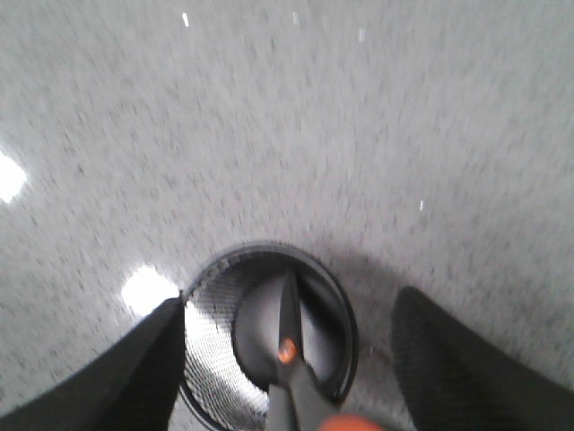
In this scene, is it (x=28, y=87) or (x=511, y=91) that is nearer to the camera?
(x=511, y=91)

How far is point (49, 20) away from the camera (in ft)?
1.257

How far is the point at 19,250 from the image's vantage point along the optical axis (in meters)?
0.334

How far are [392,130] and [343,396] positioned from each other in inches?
7.49

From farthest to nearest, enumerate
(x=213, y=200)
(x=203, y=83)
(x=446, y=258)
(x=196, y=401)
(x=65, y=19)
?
(x=65, y=19) → (x=203, y=83) → (x=213, y=200) → (x=446, y=258) → (x=196, y=401)

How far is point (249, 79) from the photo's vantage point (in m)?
0.345

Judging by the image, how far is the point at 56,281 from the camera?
1.065 feet

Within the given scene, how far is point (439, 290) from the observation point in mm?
288

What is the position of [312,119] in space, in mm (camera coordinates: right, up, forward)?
(17, 65, 329)

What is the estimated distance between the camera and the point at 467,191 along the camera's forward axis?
0.300 m

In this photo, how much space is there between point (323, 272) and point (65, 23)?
326 millimetres

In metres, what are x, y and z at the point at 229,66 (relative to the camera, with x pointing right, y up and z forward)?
(-0.049, 0.110, 0.350)

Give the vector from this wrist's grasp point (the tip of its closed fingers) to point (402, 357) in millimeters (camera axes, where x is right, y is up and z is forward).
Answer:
(27, -5, -9)

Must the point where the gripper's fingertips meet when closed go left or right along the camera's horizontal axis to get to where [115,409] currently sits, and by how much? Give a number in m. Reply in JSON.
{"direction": "left", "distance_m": 0.029}

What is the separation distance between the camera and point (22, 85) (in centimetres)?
37.0

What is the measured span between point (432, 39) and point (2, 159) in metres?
0.350

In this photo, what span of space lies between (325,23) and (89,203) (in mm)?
229

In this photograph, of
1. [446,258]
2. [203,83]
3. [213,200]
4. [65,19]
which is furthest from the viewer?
[65,19]

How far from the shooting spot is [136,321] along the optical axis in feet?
1.017

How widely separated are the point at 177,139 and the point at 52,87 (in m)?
0.121

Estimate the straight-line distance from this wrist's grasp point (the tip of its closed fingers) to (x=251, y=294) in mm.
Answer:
141

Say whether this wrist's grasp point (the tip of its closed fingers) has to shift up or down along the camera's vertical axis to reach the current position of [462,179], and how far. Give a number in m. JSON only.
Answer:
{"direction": "up", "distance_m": 0.050}

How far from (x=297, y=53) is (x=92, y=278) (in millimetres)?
229

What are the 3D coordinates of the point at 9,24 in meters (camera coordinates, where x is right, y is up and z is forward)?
(-0.247, 0.159, 0.388)

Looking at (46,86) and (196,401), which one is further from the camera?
(46,86)

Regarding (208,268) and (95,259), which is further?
(95,259)

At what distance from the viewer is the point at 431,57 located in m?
0.328
